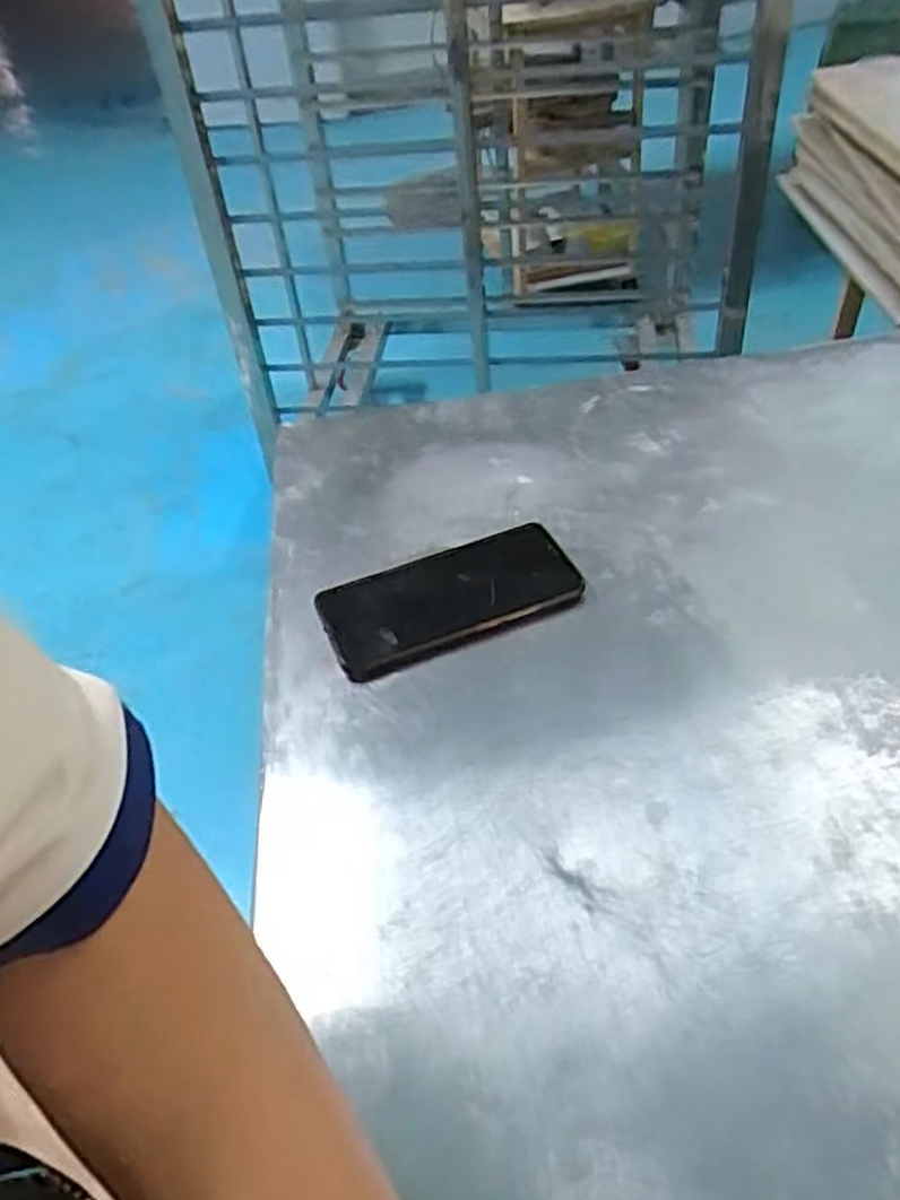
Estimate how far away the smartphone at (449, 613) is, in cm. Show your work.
Opposite edges: (330, 647), (571, 559)
True size across the line of sight ≈ 16.0 cm
Size in pixels = √((571 - 330)² + (647 - 559)²) = 257 px
Focal length ≈ 890 px
Distance from the camera = focal length · true size / size in pixels = 890 · 16.0 / 257 = 55.4 cm
